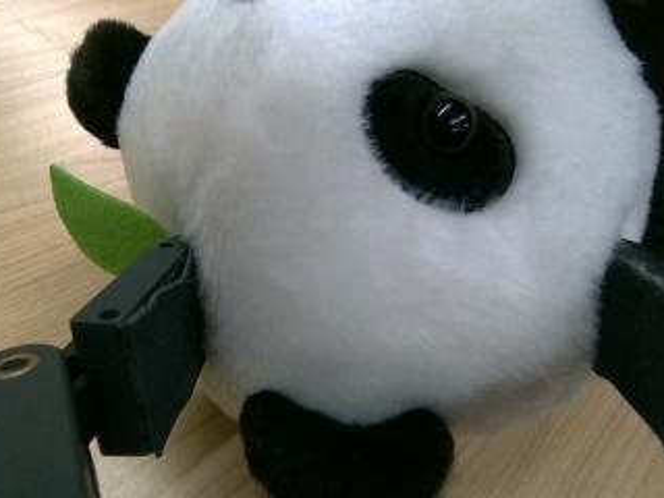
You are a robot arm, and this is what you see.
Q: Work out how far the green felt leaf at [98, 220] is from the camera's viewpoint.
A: That's 4.3 in.
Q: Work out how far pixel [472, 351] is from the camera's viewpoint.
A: That's 2.9 in.
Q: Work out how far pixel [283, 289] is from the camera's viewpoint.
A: That's 2.9 in.
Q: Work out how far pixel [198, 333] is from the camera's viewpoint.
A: That's 3.4 in.
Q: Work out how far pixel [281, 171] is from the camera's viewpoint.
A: That's 3.1 in.
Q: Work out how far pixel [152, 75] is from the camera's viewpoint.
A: That's 3.7 in.
